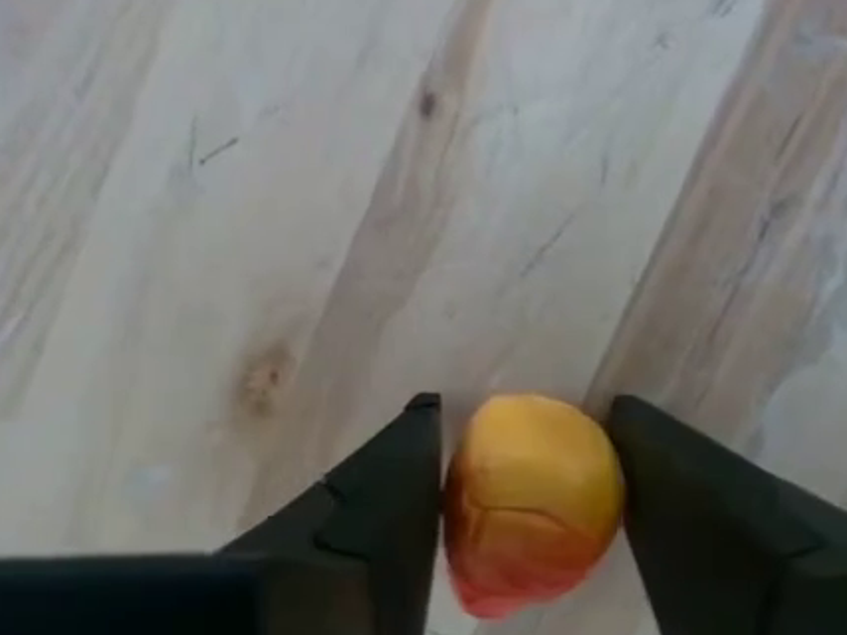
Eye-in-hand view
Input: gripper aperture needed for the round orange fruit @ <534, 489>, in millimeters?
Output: Roughly 25 mm.
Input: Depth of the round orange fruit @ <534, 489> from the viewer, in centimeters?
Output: Roughly 8.9 cm.
